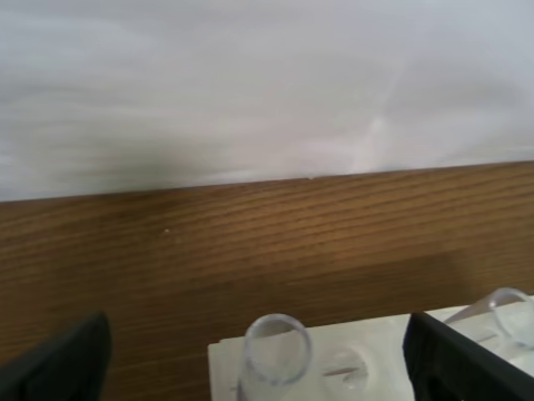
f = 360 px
gripper pushed 5 cm where it points... still short of the test tube at (505, 332)? nope
Left or right of the gripper: the test tube at (505, 332)? right
